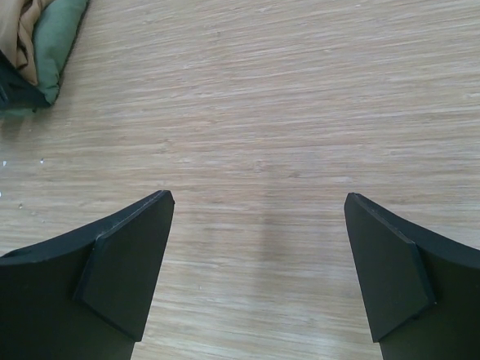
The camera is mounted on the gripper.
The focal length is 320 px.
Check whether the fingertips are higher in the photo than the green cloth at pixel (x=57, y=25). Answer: No.
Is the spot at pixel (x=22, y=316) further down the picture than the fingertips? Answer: Yes.
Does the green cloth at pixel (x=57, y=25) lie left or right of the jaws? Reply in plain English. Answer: To bring the tool in line with the green cloth at pixel (x=57, y=25), nudge it left.
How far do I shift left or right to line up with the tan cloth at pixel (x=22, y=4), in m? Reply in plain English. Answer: Laterally, the tan cloth at pixel (x=22, y=4) lies away from the gripper tips by 0.293 m to the left.
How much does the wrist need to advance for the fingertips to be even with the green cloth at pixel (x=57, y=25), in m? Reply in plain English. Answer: To be level with the green cloth at pixel (x=57, y=25), the gripper must still advance 0.323 m.
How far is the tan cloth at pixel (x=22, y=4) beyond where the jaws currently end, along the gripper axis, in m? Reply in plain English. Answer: The approach-axis offset between the TCP and the tan cloth at pixel (x=22, y=4) is 0.316 m.
